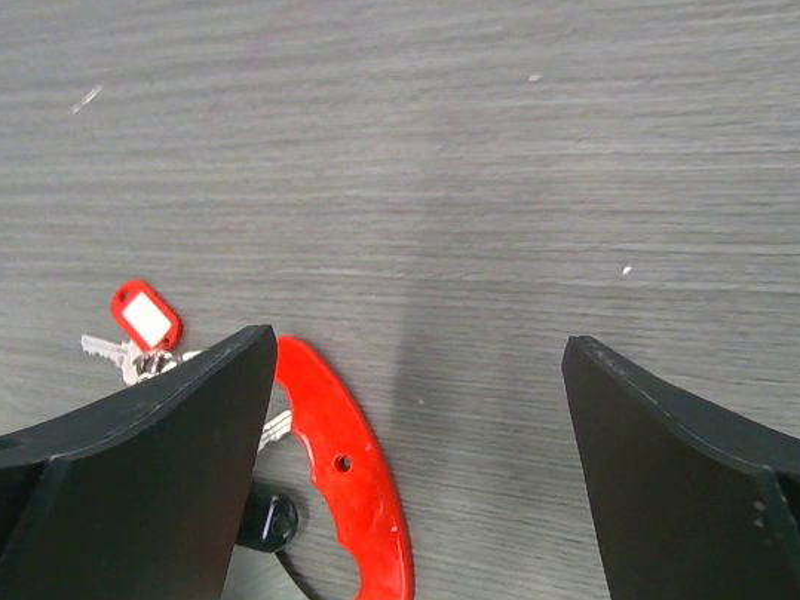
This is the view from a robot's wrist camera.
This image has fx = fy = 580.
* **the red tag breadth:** 2 cm
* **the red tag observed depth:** 27 cm
